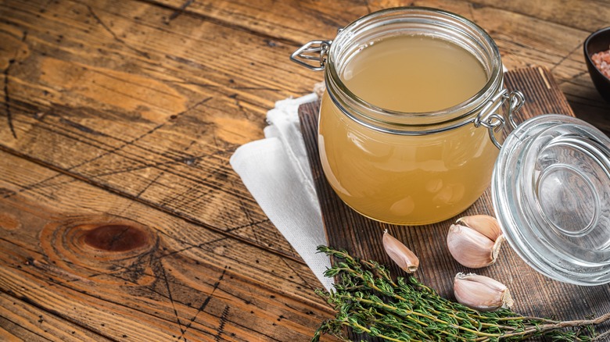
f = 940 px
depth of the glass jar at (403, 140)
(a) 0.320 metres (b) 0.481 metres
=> (b)
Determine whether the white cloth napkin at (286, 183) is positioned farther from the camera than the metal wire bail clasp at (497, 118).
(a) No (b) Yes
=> (b)
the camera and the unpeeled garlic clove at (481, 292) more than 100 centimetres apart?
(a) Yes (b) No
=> (b)
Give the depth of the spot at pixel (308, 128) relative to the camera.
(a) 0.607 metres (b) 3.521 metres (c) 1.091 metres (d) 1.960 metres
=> (a)
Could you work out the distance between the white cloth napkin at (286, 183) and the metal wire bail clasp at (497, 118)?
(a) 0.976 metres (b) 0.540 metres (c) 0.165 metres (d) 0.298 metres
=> (c)
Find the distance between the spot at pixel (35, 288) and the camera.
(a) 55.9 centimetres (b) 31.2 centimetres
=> (a)
